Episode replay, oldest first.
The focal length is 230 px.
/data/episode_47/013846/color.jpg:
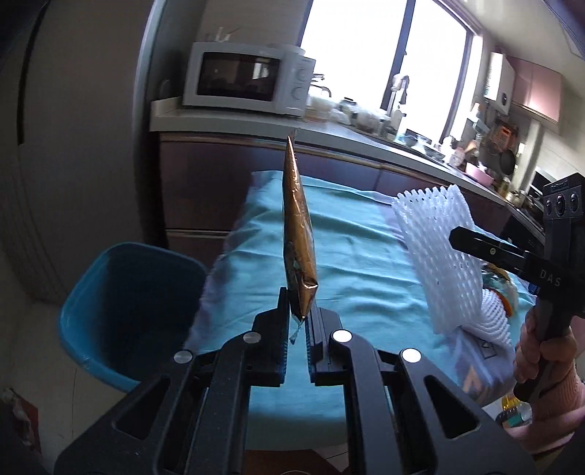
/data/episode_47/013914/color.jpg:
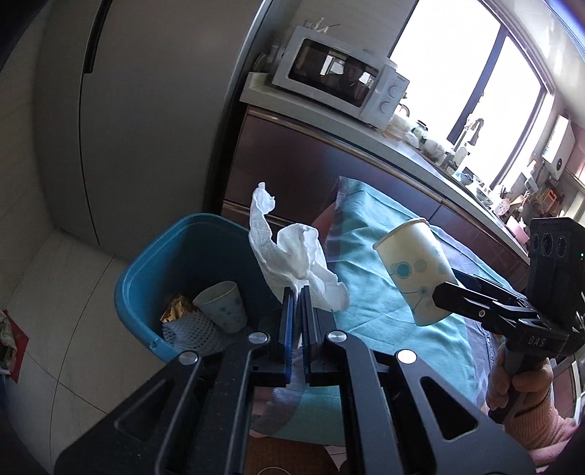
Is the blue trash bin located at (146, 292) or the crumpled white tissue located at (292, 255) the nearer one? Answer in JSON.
{"answer": "crumpled white tissue"}
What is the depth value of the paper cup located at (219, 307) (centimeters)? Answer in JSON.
{"answer_cm": 35.1}
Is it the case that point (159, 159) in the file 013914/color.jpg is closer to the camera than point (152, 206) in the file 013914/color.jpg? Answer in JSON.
{"answer": true}
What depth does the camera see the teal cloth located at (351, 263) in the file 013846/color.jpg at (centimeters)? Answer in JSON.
{"answer_cm": 27.8}
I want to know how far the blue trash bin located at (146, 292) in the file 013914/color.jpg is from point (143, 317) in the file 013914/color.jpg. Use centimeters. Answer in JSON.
{"answer_cm": 3.9}
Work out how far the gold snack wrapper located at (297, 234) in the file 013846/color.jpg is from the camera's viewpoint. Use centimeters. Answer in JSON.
{"answer_cm": 9.0}
